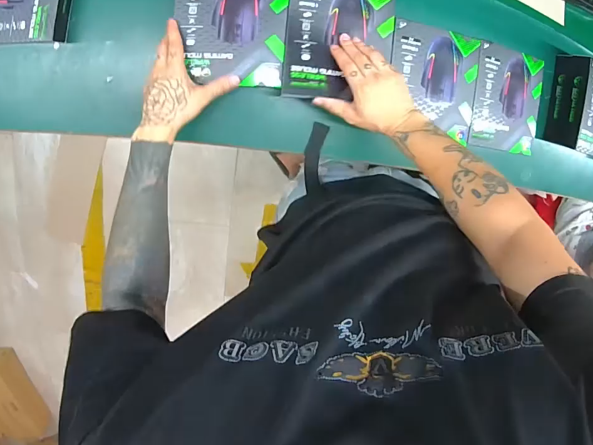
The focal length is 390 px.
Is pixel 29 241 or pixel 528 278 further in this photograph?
pixel 29 241

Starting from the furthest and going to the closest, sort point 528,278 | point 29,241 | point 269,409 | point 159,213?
point 29,241 > point 159,213 > point 528,278 > point 269,409

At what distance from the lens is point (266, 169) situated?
1.19 meters

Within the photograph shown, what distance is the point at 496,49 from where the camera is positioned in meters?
0.54

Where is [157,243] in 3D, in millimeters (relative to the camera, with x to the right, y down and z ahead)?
(-164, 25, 432)

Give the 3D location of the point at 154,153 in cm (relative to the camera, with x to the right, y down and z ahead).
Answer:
(-17.0, -8.2, 43.3)

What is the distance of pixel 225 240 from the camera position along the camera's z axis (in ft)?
4.47

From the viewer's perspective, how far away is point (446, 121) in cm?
56.5

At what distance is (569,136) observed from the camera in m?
0.56

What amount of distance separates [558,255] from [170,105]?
459mm

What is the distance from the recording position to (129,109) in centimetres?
53.7

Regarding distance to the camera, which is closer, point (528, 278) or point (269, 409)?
point (269, 409)

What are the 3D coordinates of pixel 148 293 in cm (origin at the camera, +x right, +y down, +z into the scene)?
(-16.5, 8.0, 40.2)

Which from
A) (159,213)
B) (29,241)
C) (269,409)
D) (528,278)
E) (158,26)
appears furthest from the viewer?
(29,241)

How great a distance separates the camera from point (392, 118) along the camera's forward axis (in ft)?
1.59

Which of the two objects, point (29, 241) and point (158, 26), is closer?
point (158, 26)

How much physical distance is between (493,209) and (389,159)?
1.157ft

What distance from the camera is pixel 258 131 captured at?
0.56 m

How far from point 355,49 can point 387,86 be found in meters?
0.07

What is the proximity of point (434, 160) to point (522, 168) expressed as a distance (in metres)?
0.38

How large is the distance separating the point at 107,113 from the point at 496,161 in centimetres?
69.1

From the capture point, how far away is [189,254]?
55.92 inches

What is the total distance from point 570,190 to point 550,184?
0.09 m
